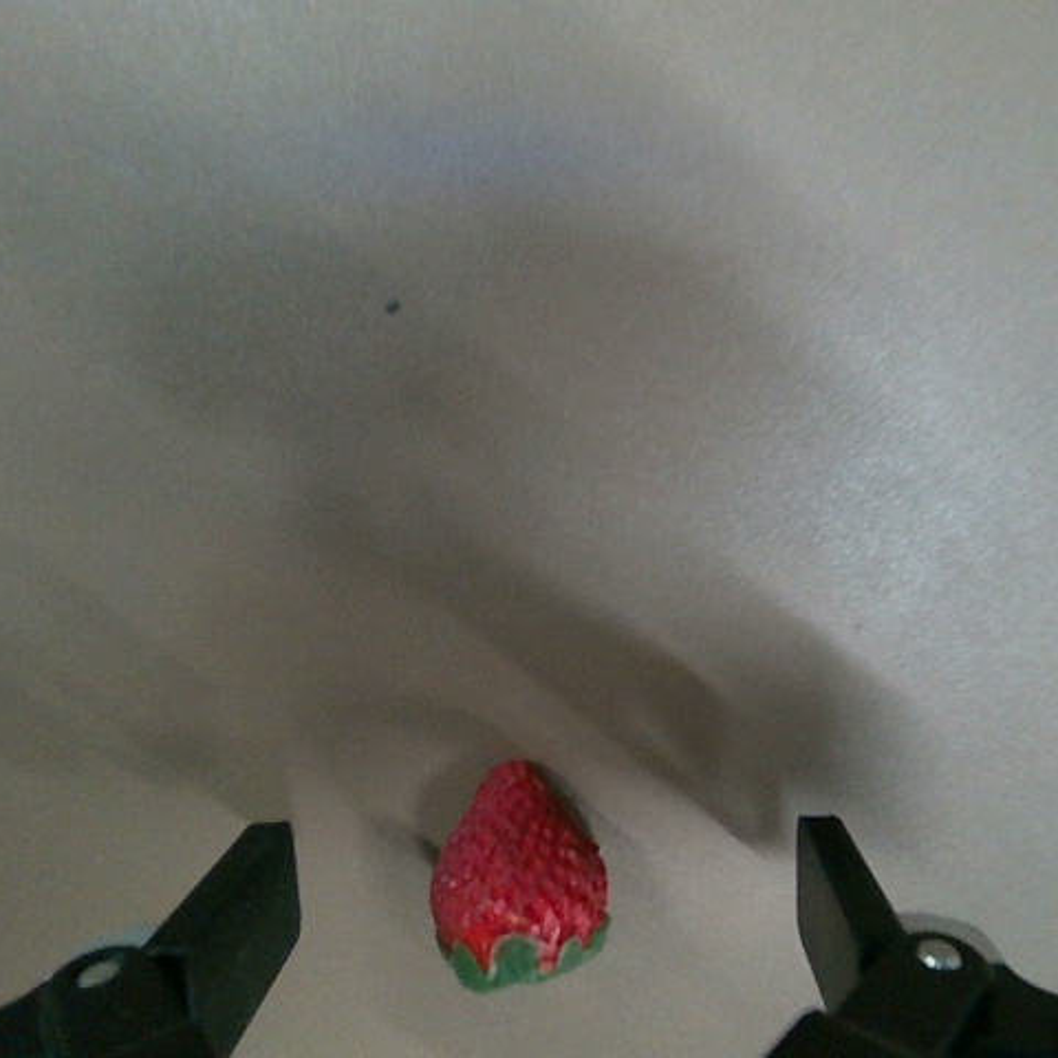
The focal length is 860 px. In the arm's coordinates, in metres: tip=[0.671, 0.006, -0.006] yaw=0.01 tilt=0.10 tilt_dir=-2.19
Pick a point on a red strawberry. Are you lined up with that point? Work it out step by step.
Red strawberry: pixel (519, 898)
Where the gripper would land: (548, 842)
Offset right in the picture ≈ -0.002 m
Offset up in the picture ≈ 0.004 m
Picture right, in the arm's axes = (cos(yaw), sin(yaw)) = (cos(0.01), sin(0.01)) = (1.000, 0.010)
Picture up, in the arm's axes = (-sin(yaw), cos(yaw)) = (-0.010, 1.000)
Move = offset right × picture right + offset up × picture up = -0.002 × (1.000, 0.010) + 0.004 × (-0.010, 1.000) = (-0.002, 0.004) m
New position = tip + move = (0.671, 0.006) + (-0.002, 0.004) = (0.669, 0.010) m
Distance to move = √((-0.002)² + 0.004²) = 0.004 m
Lined up (within 0.02 m)? 0.004 < 0.02, so yes
